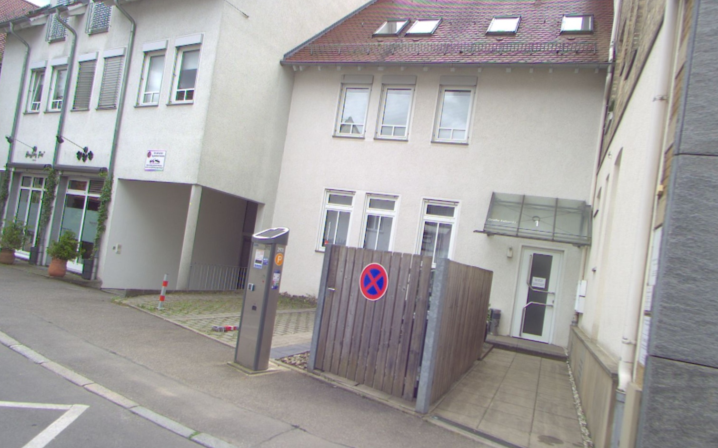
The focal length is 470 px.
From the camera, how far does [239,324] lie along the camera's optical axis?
864 cm

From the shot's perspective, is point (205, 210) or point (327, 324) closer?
point (327, 324)

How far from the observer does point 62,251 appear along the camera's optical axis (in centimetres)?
1236

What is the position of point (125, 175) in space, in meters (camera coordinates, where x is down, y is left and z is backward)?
(-1.27, 6.38, -13.05)

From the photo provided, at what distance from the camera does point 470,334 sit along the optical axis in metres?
6.65

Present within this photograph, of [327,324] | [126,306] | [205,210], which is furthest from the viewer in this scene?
[205,210]

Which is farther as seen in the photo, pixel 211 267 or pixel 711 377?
pixel 211 267

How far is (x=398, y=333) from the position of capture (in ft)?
16.7

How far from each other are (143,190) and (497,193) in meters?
10.0

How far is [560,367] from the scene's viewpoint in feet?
29.2

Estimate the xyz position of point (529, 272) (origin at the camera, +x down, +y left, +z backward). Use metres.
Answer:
(1.14, -4.15, -11.34)

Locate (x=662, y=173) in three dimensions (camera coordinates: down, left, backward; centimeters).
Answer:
(-41, -258, -401)

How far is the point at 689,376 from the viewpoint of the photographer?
10.6ft

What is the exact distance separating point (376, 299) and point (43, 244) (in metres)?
13.6

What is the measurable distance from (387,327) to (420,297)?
0.52 m

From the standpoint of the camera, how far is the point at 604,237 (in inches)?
310

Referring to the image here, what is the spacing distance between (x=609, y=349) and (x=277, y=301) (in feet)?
13.4

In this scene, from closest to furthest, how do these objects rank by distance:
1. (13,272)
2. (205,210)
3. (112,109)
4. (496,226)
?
(496,226)
(13,272)
(112,109)
(205,210)

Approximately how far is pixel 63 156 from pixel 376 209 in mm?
9926

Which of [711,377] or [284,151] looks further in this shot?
[284,151]

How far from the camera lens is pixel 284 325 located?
9.17m

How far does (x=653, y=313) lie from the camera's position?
3.82 m

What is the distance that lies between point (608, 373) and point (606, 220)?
13.4 feet
